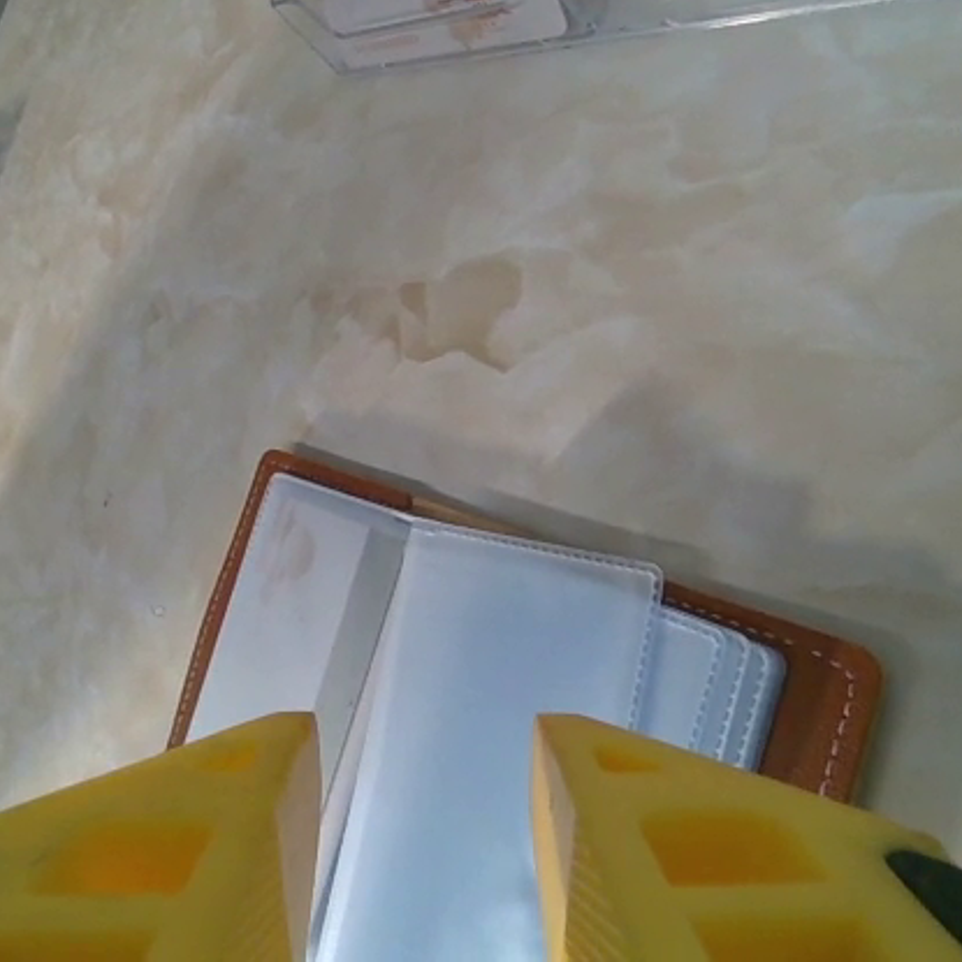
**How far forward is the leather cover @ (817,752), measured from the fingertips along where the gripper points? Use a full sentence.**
Projected onto the approach axis, the distance from the fingertips to the leather cover @ (817,752) comes to 27 millimetres.

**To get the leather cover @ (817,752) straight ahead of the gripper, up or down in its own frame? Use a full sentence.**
To aim directly at the leather cover @ (817,752), the end effector must shift, in its own frame, down.

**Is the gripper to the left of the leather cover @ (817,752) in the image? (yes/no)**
yes

